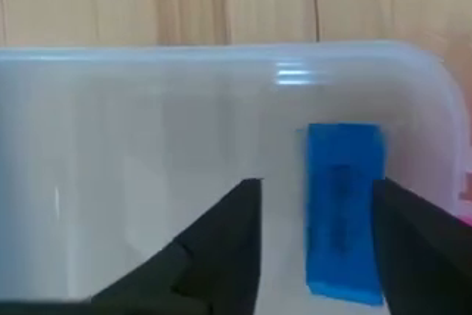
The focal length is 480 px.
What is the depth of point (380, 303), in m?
0.115
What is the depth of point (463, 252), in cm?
7.0
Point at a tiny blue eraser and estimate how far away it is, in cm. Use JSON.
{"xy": [341, 211], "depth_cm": 11.8}
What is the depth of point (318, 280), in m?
0.119
